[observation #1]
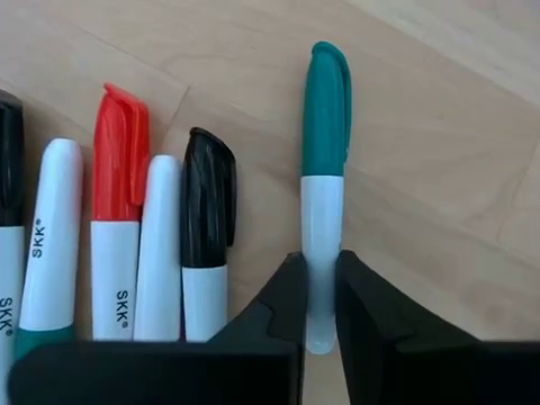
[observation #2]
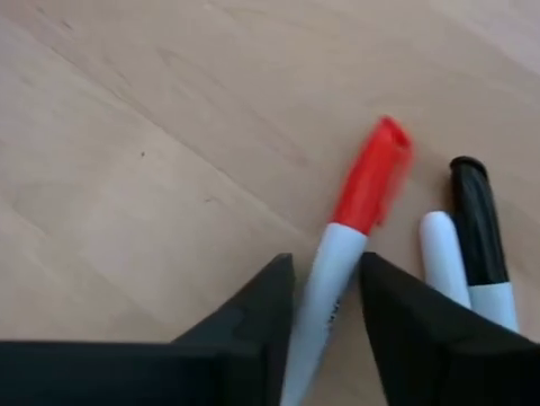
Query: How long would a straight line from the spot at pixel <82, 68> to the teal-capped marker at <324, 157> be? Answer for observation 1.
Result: About 7.5 centimetres.
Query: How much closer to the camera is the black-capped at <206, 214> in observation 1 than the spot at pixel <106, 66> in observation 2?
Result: 2.3 centimetres.
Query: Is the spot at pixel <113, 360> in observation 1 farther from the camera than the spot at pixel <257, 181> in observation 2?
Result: Nope.
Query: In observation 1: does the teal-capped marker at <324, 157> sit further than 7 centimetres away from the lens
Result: Yep.
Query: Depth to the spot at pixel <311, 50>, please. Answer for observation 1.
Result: About 11.2 centimetres.
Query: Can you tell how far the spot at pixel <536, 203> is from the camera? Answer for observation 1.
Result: About 11.5 centimetres.
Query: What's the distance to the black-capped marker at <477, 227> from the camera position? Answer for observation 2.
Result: About 10.3 centimetres.
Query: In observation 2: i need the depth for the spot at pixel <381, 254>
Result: About 11.0 centimetres.
